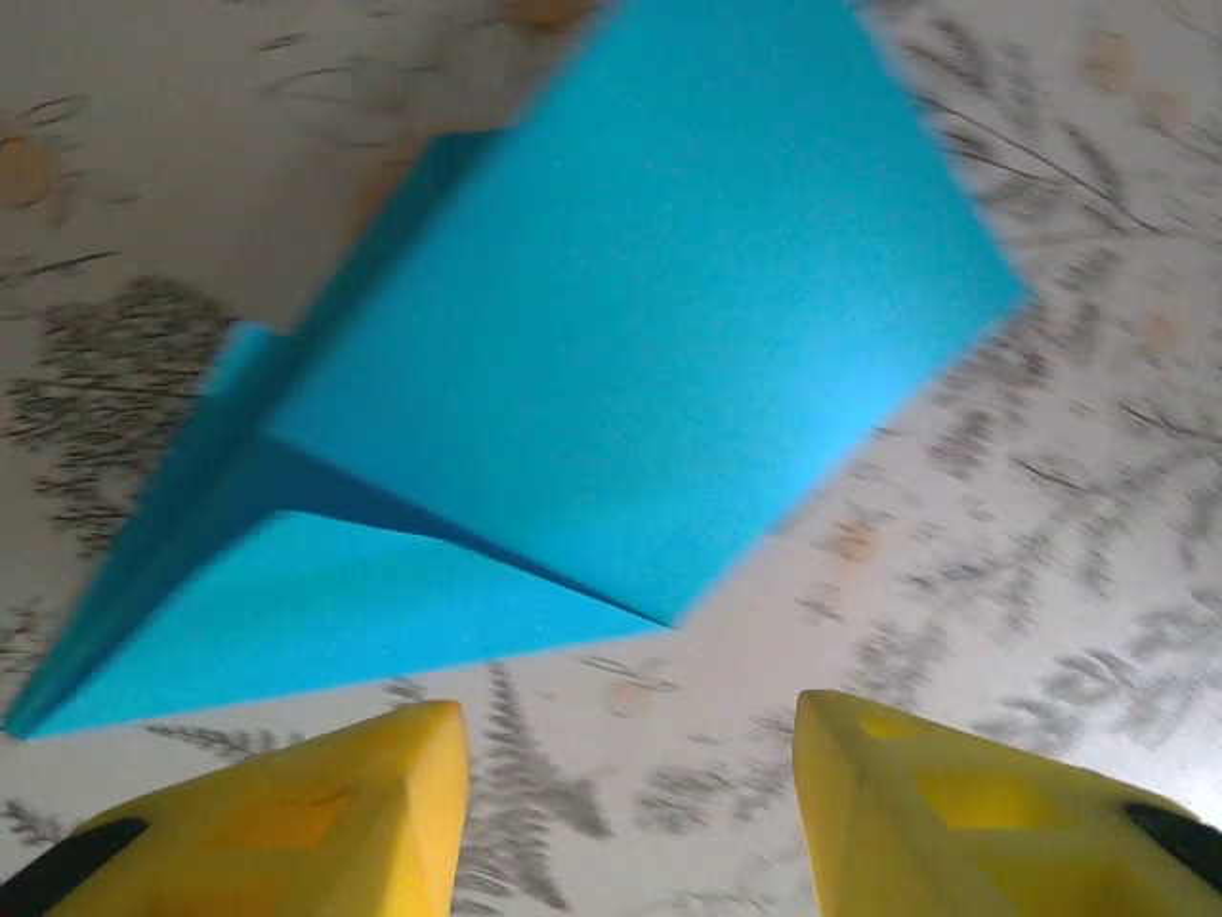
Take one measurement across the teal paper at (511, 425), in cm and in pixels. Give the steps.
Real span ≈ 16.3 cm
Edges: (212, 706), (885, 75)
Apparent span = √((885 − 212)² + (706 − 75)²) = 923 px
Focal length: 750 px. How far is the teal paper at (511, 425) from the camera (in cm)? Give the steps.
Distance from the camera = focal length × real span / apparent span = 750 × 16.3 / 923 = 13.2 cm
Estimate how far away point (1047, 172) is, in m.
0.177
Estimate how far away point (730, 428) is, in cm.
14.1
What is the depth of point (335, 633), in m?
0.136
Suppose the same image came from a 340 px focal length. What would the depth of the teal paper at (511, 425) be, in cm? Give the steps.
Distance from the camera = focal length × real span / apparent span = 340 × 16.3 / 923 = 6.0 cm
